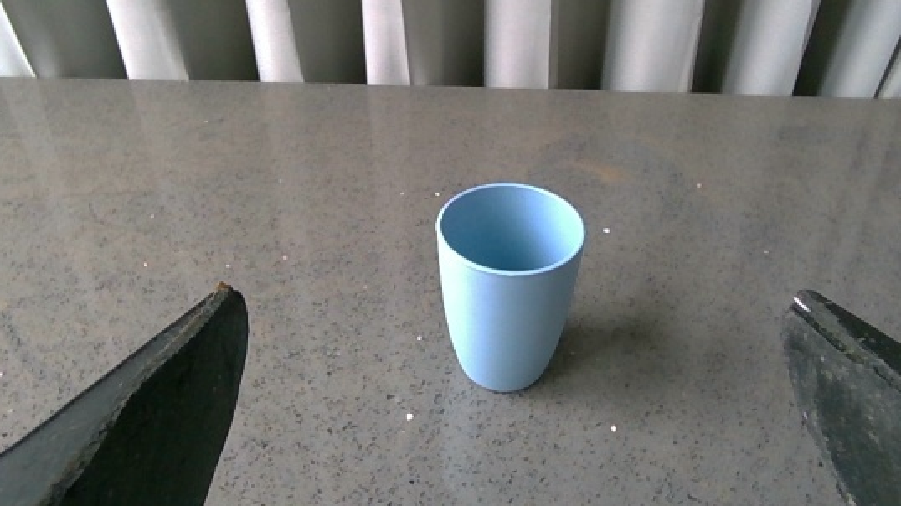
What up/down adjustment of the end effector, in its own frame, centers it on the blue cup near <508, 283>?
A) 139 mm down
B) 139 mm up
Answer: A
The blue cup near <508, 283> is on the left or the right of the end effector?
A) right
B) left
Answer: A
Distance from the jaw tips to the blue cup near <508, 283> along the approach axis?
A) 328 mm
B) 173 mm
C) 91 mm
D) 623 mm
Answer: B
